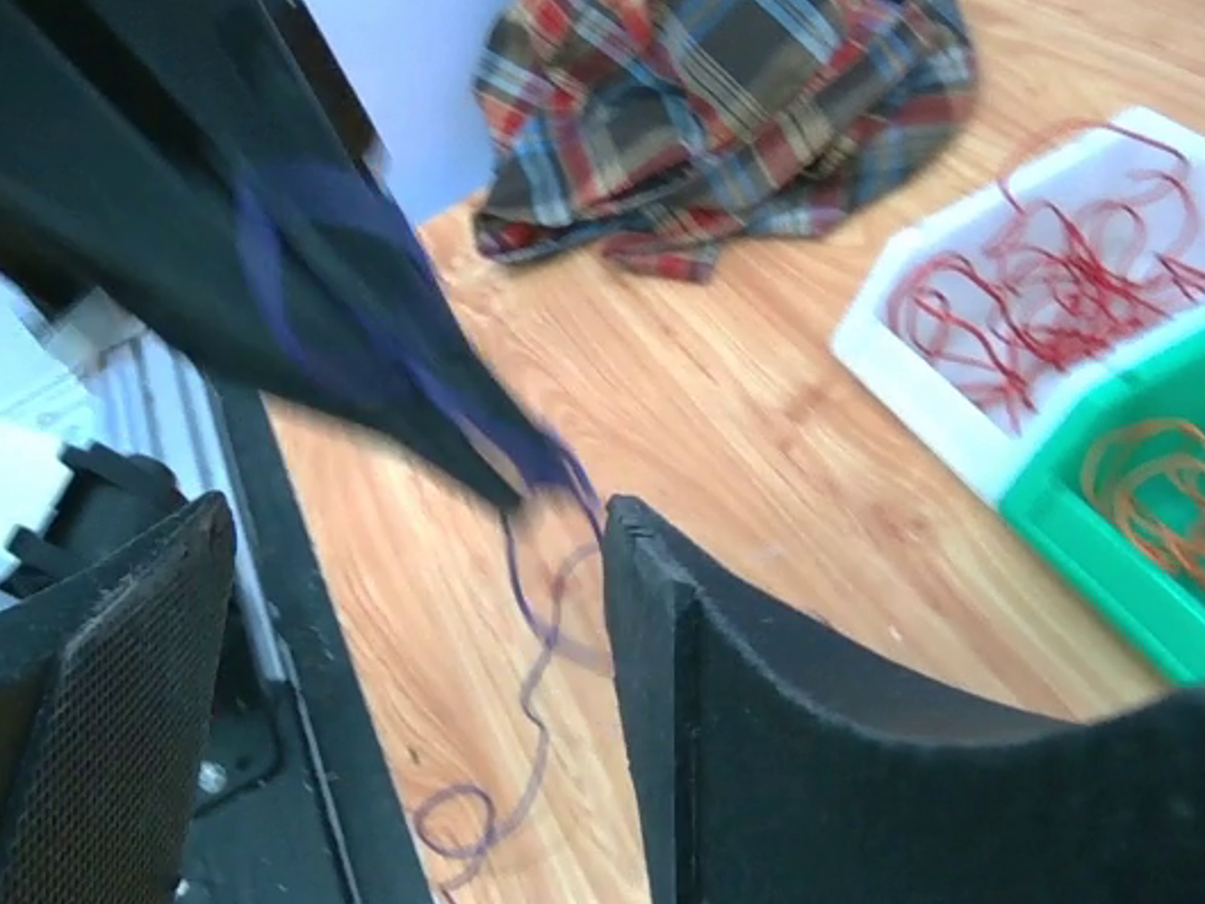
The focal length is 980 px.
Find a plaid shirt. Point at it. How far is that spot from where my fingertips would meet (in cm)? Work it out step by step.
Where the fingertips would meet: at (420, 519), depth ≈ 14.9 cm
Plaid shirt: at (720, 87), depth ≈ 60.1 cm
Ahead = object depth − fingertip depth = 60.1 − 14.9 = 45.2 cm
Right of the fingertips ≈ 16.6 cm
Down from the fingertips ≈ -20.6 cm
Straight-line distance = √(ahead² + right² + down²) = √(45.2² + 16.6² + (-20.6)²) = 52.4 cm
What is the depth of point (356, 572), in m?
0.564
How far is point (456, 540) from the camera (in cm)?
55.3
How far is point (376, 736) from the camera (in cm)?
49.3
